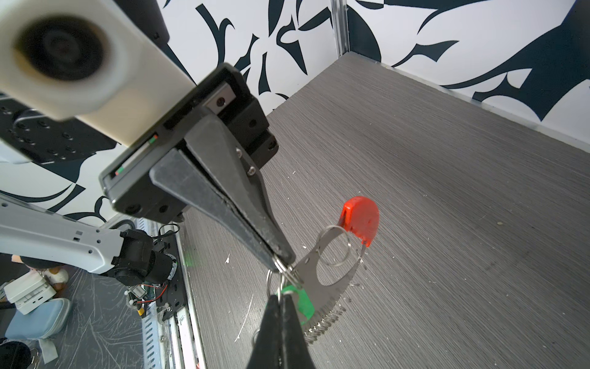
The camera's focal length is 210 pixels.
What is the depth value of the point at x=467, y=26?
=> 397mm
Work out how far the point at x=68, y=132 is from the point at x=57, y=314.
=> 657mm
what depth is the point at x=194, y=303 at
=> 445mm
Figure out the depth difference between the point at x=522, y=39 and the closer point at x=266, y=220
=> 246mm
What's the range from the camera to the point at x=68, y=132?
=> 156mm
The point at x=57, y=314 is how far from the camera?
=> 528mm
